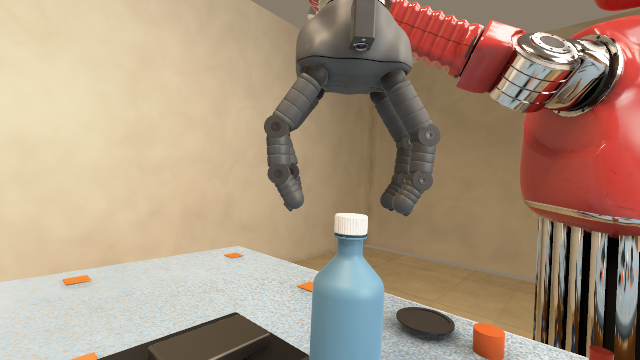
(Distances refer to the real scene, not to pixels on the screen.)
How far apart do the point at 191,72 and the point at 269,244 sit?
1.836 metres

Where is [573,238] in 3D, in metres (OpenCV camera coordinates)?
(0.453, 0.105, 0.525)

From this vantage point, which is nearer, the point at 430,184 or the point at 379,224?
the point at 430,184

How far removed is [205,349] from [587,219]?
0.588 m

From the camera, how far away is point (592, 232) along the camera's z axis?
0.492 meters

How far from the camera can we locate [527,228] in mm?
3269

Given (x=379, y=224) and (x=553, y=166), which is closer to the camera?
(x=553, y=166)

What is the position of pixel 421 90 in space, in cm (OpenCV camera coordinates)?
(142.9, -126.0, 413.3)

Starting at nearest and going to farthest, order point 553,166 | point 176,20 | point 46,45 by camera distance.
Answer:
point 553,166 < point 46,45 < point 176,20

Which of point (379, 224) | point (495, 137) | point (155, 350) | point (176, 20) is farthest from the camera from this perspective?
point (379, 224)

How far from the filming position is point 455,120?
3.816m

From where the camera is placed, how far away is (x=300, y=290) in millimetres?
537

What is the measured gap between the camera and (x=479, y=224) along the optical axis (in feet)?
11.773

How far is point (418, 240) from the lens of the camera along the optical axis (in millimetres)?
4087

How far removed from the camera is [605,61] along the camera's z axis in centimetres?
44.0

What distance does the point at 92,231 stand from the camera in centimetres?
201.9

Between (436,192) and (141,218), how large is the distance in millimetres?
3392

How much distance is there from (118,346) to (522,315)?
9.084 ft

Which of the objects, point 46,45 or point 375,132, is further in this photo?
point 375,132

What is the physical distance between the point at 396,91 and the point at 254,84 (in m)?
2.985

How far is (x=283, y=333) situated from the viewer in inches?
15.13

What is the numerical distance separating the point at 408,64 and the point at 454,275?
3499 mm

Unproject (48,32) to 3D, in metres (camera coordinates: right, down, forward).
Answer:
(-1.686, -0.916, 1.823)
